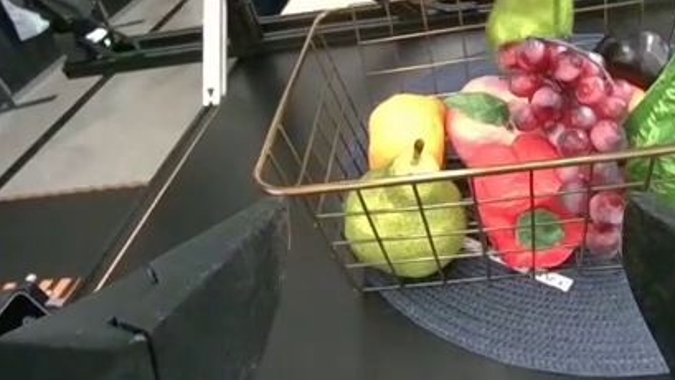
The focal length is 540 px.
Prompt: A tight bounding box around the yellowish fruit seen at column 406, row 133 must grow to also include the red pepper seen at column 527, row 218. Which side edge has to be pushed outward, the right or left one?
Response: right

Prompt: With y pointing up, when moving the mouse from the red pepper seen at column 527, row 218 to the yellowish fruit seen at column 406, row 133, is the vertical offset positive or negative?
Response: positive

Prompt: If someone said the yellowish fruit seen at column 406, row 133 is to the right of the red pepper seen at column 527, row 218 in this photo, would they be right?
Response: no

